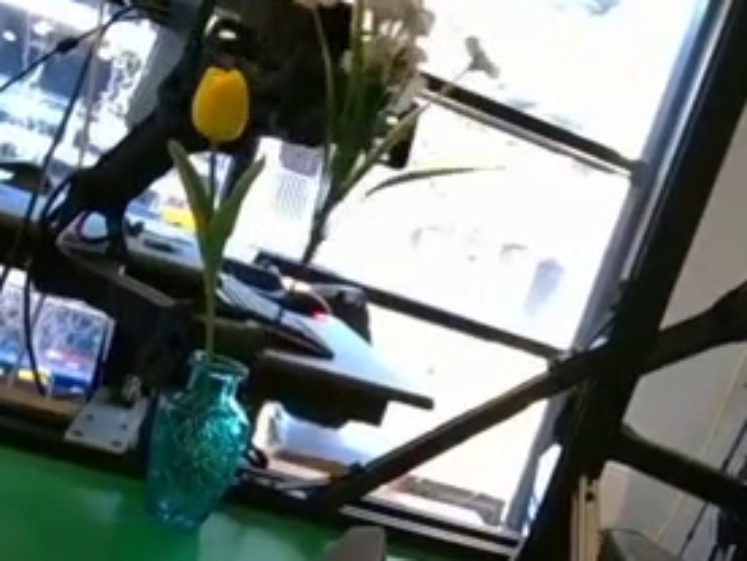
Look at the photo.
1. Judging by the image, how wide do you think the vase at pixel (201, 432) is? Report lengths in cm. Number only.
7.7
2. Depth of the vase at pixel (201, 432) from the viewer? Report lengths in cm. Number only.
70.7
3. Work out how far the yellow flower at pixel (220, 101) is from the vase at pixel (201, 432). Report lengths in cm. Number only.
25.4
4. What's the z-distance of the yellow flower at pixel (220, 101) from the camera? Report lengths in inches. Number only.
24.7
